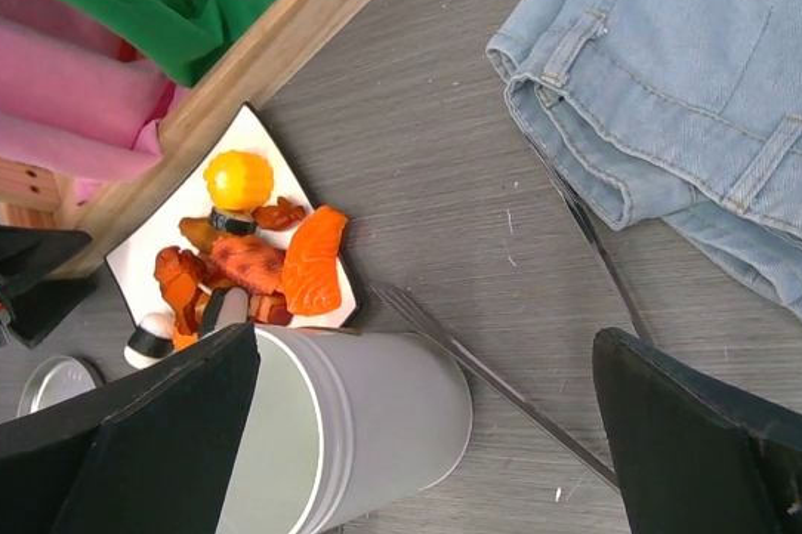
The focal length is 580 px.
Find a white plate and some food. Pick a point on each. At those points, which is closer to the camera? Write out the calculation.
White plate: at (132, 261), depth: about 52.6 cm
Food: at (309, 272), depth: about 41.2 cm
Compare the depths: 41.2 < 52.6
Answer: food
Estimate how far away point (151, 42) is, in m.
0.399
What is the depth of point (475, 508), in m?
0.366
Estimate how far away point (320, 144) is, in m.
0.464
